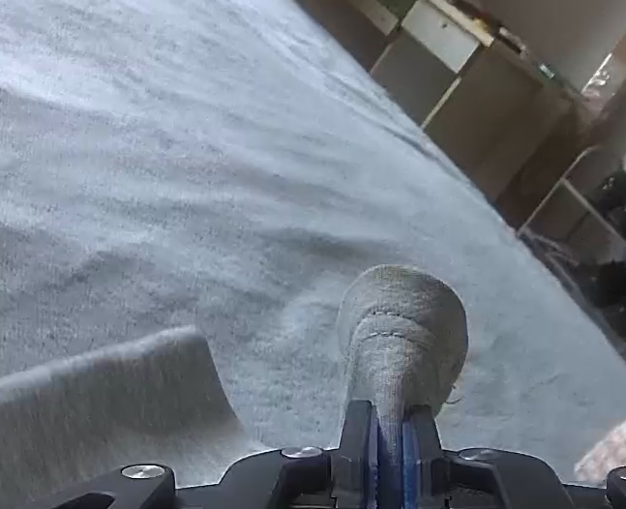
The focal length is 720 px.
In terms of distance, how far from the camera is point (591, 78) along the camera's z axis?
6.010 feet

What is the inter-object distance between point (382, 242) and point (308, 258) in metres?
0.12

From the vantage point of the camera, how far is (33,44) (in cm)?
54.6

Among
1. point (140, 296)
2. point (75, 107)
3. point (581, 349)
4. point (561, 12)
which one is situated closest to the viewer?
point (140, 296)

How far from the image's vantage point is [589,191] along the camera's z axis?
1.78 m

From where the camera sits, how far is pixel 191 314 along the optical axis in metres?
0.40

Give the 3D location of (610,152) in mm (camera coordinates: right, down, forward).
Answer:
(795, -278, 1834)

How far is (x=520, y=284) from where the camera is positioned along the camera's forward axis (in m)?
0.79

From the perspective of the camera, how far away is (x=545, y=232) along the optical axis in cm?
178.6

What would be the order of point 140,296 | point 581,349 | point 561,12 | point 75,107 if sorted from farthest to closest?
point 561,12 > point 581,349 > point 75,107 > point 140,296

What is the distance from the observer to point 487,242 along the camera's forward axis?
2.792ft

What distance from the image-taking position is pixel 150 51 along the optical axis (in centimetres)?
67.8

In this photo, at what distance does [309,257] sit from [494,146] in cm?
143.5

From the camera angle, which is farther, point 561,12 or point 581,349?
point 561,12

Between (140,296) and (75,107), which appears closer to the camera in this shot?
(140,296)

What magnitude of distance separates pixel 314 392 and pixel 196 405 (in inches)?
4.36

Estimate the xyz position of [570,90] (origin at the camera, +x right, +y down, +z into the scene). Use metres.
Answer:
(0.676, -0.438, 1.811)

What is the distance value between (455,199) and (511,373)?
363 mm

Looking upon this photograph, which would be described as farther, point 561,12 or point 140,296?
point 561,12

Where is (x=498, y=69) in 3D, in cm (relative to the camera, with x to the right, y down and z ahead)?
(45.3, -46.0, 171.9)

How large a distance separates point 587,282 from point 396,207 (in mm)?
1025

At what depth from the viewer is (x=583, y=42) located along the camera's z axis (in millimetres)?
1956

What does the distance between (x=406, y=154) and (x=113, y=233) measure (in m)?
0.60
